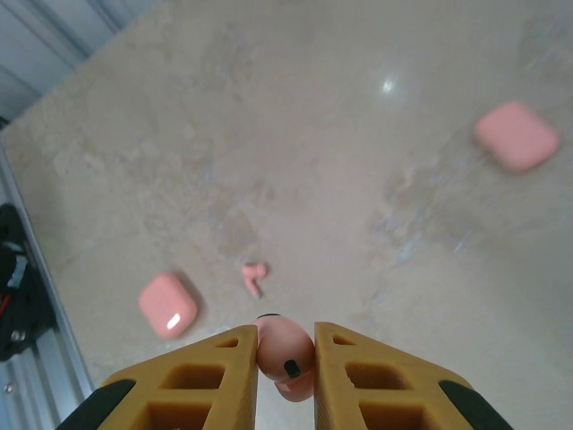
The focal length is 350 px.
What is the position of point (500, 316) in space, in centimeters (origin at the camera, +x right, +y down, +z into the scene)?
(16.1, 7.7, 26.2)

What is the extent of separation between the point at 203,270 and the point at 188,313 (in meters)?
0.047

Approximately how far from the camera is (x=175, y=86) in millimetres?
463

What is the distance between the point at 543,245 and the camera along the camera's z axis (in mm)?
271

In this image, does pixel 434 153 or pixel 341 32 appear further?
pixel 341 32

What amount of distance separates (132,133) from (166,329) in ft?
0.875

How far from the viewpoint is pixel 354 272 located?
305 millimetres

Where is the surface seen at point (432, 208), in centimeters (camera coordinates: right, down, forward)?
(12.7, -0.5, 30.6)

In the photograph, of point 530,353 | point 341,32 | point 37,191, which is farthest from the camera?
point 37,191

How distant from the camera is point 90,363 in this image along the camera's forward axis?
13.67 inches

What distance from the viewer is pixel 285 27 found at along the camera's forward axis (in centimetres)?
44.3

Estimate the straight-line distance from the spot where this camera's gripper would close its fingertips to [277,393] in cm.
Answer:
22.4

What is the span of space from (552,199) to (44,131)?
2.059 ft

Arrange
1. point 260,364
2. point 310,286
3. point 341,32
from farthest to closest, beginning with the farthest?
point 341,32 → point 310,286 → point 260,364

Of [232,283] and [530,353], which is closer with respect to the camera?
[530,353]

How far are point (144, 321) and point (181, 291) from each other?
0.056 m

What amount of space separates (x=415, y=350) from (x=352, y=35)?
34.3 cm

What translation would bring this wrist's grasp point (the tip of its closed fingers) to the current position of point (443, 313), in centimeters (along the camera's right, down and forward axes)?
(12.1, 4.3, 18.0)

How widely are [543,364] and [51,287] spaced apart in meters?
0.477

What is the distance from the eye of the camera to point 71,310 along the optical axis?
37.8cm

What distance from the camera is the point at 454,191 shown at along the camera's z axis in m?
0.306

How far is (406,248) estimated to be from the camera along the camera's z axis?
30.0cm

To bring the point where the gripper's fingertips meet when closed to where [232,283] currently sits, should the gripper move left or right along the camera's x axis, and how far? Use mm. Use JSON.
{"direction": "left", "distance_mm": 54}

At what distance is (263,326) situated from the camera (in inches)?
3.52

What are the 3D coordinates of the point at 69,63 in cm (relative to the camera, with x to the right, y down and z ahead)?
(-37.5, -25.9, 59.4)

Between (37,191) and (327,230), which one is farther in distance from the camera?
(37,191)

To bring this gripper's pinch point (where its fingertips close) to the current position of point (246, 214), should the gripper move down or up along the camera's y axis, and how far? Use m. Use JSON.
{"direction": "up", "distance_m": 0.035}
